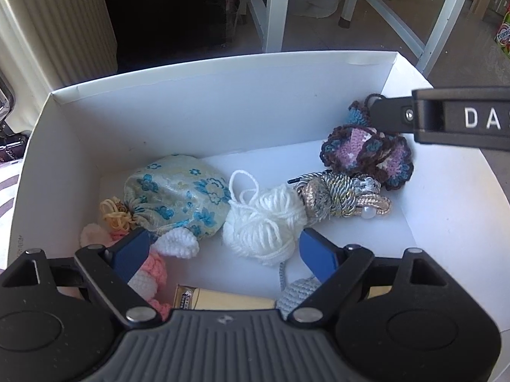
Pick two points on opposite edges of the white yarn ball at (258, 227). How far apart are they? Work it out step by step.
Actual span ≈ 5.4 cm
Opposite edges: (249, 257), (272, 188)
Span in pixels = sqrt((272 - 249)^2 + (257 - 188)^2) = 73 px
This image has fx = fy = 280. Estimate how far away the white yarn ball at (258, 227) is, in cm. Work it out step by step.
Distance = focal length * actual span / span in pixels = 280 * 5.4 / 73 = 20.7 cm
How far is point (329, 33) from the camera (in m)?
0.68
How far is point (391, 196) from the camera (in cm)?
25.3
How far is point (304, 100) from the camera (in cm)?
23.9
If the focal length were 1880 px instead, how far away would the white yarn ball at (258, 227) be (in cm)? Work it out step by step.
Distance = focal length * actual span / span in pixels = 1880 * 5.4 / 73 = 139.1 cm
